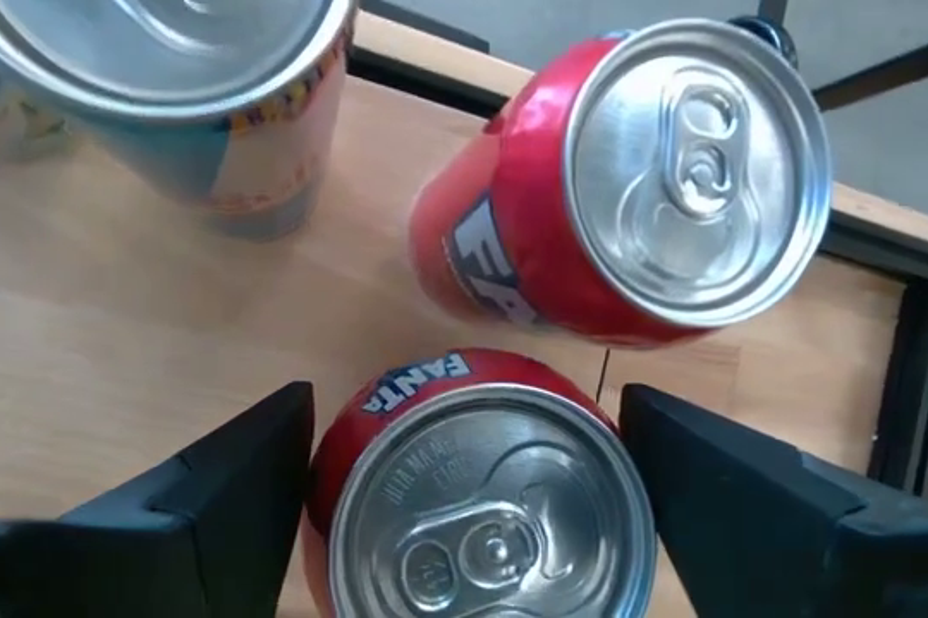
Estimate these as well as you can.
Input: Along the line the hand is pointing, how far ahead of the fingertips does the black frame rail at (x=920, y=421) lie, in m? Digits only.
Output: 0.170
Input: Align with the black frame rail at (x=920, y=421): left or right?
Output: right
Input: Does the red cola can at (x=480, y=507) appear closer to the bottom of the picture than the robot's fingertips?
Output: yes
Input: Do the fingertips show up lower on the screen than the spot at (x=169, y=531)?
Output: no
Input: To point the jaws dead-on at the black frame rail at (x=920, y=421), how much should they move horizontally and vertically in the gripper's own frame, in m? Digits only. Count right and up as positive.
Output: [0.262, -0.109]
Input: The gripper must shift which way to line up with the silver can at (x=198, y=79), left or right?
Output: left
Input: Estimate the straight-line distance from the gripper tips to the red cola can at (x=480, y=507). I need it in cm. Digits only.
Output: 2.3
